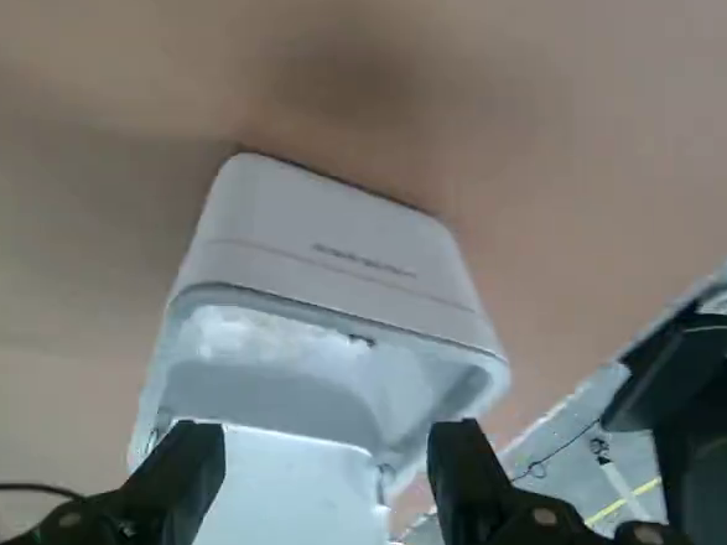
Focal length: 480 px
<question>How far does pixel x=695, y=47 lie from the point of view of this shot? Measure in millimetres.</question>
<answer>237 millimetres</answer>
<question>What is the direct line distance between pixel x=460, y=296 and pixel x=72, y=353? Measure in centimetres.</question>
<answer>28.9 centimetres</answer>
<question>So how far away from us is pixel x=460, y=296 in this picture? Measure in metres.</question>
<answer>0.222 metres</answer>
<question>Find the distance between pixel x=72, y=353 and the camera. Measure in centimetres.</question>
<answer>34.5 centimetres</answer>
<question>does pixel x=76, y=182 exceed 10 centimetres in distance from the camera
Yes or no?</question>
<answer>yes</answer>
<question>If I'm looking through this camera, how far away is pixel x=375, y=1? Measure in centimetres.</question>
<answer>21.4 centimetres</answer>
